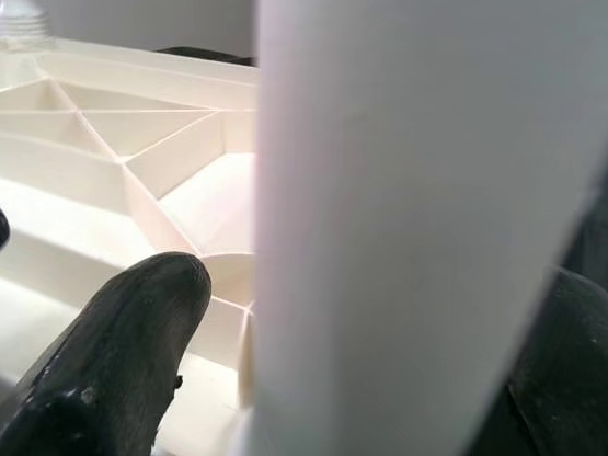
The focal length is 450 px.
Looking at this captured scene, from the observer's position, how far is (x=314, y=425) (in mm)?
61

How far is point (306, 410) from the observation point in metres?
0.061

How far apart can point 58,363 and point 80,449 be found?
1.1 centimetres

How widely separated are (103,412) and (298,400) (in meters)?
0.026

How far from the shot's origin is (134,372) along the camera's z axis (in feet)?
0.214

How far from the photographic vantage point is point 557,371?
66 millimetres

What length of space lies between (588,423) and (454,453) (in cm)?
1.9

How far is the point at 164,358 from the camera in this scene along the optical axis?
0.075 m

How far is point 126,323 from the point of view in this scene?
0.066m

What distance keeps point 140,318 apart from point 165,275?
0.013 metres

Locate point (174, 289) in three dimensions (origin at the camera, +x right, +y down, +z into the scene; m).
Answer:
(-0.024, 0.011, 0.081)

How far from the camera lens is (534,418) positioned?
67 mm

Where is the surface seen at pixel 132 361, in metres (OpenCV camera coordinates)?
(-0.025, 0.020, 0.065)

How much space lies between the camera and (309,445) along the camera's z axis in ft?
0.205

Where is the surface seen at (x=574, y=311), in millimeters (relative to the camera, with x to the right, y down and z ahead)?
(39, 12, 64)

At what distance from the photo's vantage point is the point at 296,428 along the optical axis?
0.063m
